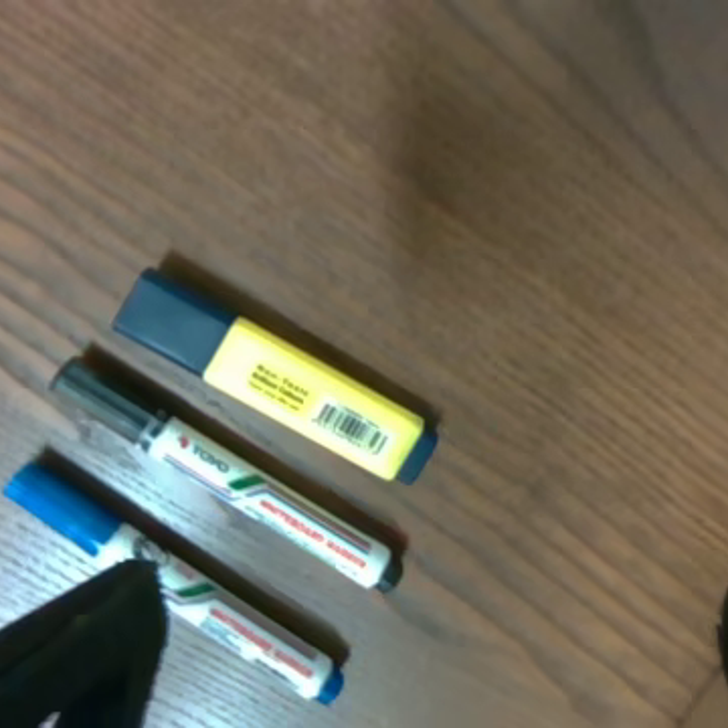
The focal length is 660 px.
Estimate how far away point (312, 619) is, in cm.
25.3
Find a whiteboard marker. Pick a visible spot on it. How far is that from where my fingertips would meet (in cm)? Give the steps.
Where the fingertips would meet: at (431, 597), depth ≈ 9.5 cm
Whiteboard marker: at (170, 441), depth ≈ 22.3 cm
Ahead = object depth - fingertip depth = 22.3 - 9.5 = 12.8 cm
Right of the fingertips ≈ -9.0 cm
Down from the fingertips ≈ -0.8 cm
Straight-line distance = sqrt(ahead^2 + right^2 + down^2) = sqrt(12.8^2 + (-9.0)^2 + (-0.8)^2) = 15.7 cm
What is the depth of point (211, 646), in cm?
24.9
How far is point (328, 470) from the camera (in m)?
0.247
